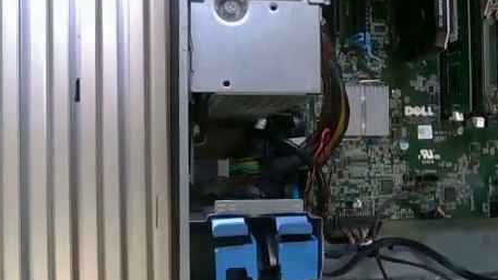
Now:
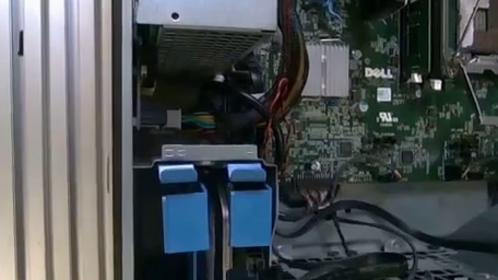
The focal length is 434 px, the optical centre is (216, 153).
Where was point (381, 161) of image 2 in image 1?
[423, 198]
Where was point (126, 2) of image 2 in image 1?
[182, 73]
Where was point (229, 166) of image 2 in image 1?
[277, 219]
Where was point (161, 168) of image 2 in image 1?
[214, 223]
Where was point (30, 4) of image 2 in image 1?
[85, 56]
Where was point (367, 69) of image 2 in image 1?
[407, 107]
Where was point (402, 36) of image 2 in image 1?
[442, 74]
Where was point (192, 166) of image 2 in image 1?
[243, 220]
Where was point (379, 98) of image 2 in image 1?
[420, 136]
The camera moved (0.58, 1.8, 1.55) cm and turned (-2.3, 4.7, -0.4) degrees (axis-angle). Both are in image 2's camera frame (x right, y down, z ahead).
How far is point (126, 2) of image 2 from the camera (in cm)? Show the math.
In image 1: (182, 73)
Lens distortion: small
Without the rotation = (182, 73) rotated by (2.3, -4.7, 0.4) degrees = (146, 54)
Parallax in y = 54 - 2 = 52 px
Pixels from centre = 54 - 153 = -99 px
Depth = (focal length * move down - pixels from centre * move ahead) / parallax = (434 * 1.8 - (-99) * 1.55) / 52 = (781.2 - (-153.45)) / 52 = 934.65 / 52 = 18.0 cm
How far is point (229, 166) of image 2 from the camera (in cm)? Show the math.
In image 1: (277, 219)
Lens distortion: small
Without the rotation = (277, 219) rotated by (2.3, -4.7, 0.4) degrees = (240, 201)
Parallax in y = 201 - 166 = 35 px
Pixels from centre = 201 - 153 = 48 px
Depth = (focal length * move down - pixels from centre * move ahead) / parallax = (434 * 1.8 - 48 * 1.55) / 35 = (781.2 - 74.4) / 35 = 706.8 / 35 = 20.2 cm
